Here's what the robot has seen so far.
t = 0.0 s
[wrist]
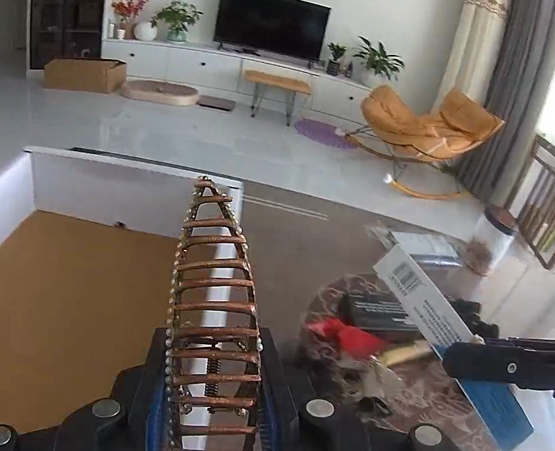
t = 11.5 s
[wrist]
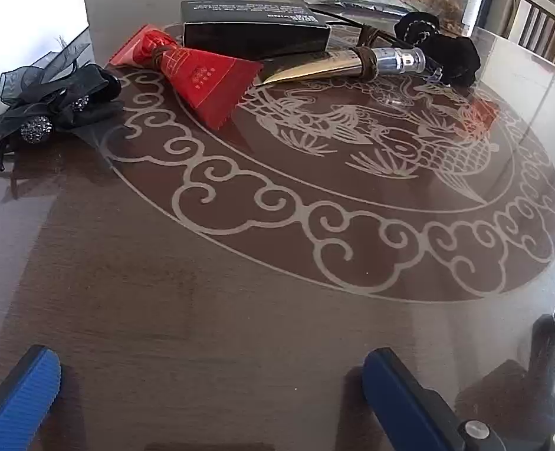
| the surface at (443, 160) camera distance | 0.20m. |
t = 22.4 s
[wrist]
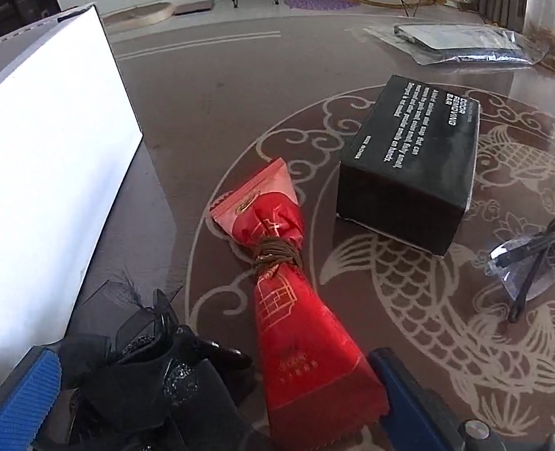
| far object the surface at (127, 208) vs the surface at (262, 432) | The surface at (127, 208). |
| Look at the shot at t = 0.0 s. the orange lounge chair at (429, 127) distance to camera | 1.92m. |
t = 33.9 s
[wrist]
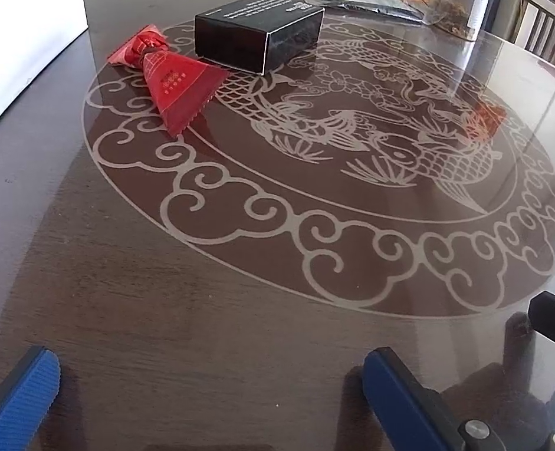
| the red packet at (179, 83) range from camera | 0.18m. |
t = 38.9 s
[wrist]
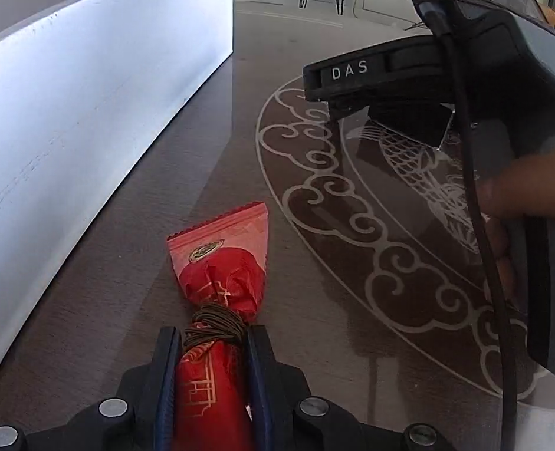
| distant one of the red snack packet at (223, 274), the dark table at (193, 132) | The dark table. |
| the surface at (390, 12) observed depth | 2.30m. |
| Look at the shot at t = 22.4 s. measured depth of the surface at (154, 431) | 0.10m. |
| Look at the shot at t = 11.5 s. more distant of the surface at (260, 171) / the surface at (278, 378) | The surface at (260, 171). |
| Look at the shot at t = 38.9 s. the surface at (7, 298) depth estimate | 0.11m. |
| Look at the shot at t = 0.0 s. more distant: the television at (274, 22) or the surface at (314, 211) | The television at (274, 22). |
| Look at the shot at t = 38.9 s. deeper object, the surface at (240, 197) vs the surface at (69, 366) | The surface at (240, 197). |
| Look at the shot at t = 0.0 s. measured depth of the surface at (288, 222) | 0.62m. |
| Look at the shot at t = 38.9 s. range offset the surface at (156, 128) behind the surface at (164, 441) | 0.14m. |
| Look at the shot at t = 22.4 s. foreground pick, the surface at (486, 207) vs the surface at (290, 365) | The surface at (290, 365). |
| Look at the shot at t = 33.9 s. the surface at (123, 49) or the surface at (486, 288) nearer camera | The surface at (486, 288). |
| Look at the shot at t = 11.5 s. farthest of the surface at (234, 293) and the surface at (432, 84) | The surface at (432, 84). |
